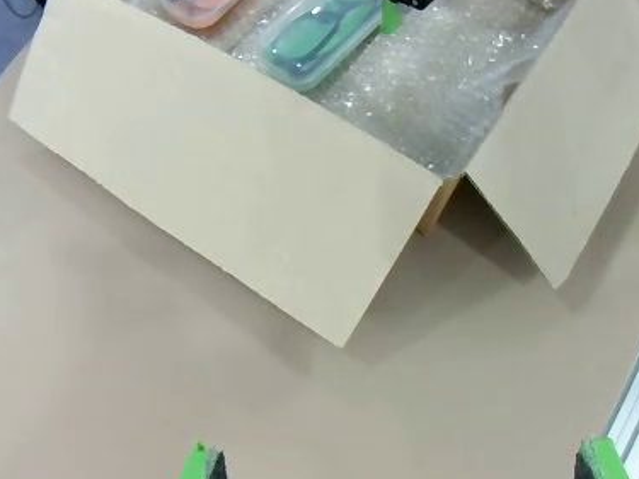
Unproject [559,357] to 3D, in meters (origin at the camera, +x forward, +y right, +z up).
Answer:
(0.424, 0.176, -0.085)

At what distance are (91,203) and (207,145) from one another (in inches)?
5.01

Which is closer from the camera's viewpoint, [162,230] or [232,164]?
[232,164]

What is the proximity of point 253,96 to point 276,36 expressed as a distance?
0.132 m

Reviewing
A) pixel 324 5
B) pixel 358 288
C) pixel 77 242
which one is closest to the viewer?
pixel 358 288

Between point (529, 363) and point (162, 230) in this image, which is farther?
point (162, 230)

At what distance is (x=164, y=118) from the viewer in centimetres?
41.6

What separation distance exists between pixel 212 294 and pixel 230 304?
16mm

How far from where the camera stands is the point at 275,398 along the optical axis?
421 mm

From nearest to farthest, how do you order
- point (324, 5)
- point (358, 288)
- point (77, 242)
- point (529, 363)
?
point (358, 288) → point (529, 363) → point (77, 242) → point (324, 5)

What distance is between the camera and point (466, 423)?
411mm

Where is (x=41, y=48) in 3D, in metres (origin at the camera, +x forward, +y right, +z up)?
(0.446, -0.223, 0.154)

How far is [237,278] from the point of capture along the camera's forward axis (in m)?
0.449

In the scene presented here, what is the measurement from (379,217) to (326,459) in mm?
170

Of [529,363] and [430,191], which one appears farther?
[529,363]

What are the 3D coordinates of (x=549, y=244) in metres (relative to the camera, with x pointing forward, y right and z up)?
(0.393, 0.153, -0.002)

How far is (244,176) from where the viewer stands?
1.320 ft

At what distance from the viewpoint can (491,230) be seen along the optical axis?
456mm

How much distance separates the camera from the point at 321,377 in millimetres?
425

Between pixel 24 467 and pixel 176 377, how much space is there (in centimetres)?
14.1

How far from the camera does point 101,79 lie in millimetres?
430

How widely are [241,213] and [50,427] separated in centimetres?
21.5

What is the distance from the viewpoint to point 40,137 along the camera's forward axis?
46.1 cm
